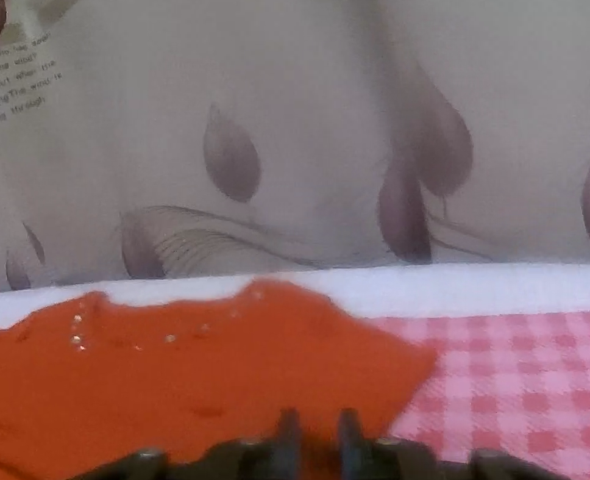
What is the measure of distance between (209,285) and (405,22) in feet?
0.90

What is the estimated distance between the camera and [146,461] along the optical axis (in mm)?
76

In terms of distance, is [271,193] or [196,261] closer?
[271,193]

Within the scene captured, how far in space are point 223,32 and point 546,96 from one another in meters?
0.25

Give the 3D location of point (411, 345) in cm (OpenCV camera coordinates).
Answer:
(6.5, 5.8, 24.1)

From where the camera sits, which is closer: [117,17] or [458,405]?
[458,405]

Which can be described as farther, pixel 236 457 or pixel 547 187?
pixel 547 187

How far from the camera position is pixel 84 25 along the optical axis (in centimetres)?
37.8

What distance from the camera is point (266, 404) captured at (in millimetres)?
200

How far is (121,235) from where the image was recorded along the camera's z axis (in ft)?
1.50

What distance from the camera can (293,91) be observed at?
0.35 metres

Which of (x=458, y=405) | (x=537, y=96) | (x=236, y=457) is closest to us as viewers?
(x=236, y=457)

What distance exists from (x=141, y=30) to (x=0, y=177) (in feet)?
0.95

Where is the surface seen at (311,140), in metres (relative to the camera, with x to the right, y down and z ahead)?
(0.012, -0.080, 0.358)

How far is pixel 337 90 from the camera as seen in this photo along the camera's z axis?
0.34 metres

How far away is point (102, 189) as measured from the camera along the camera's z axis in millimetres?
441

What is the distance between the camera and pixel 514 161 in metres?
0.28

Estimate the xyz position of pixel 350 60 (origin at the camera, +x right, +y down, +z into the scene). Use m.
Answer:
(0.040, -0.137, 0.323)

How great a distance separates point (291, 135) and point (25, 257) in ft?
1.33

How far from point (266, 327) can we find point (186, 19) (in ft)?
0.87

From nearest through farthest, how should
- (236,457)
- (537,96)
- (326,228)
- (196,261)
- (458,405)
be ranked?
(236,457)
(458,405)
(537,96)
(326,228)
(196,261)

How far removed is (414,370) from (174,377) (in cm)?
13.1

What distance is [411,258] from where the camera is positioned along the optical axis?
0.36 m
